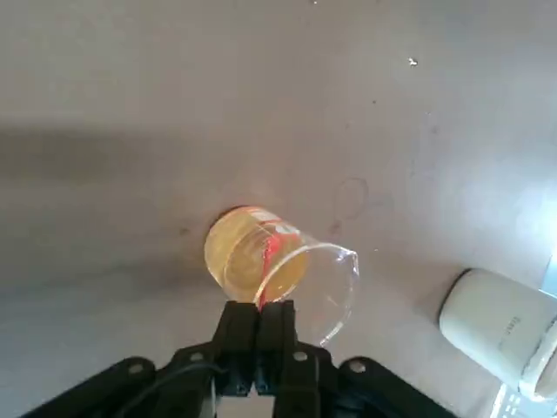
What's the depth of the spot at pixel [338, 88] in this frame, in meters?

About 0.280 meters

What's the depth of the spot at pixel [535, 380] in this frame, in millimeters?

About 385 millimeters

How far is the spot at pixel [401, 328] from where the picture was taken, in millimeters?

About 456 millimeters

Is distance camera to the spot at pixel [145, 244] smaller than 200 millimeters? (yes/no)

No

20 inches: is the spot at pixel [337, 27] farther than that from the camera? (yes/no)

No

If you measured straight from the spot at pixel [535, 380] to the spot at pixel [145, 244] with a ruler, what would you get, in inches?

About 17.7 inches

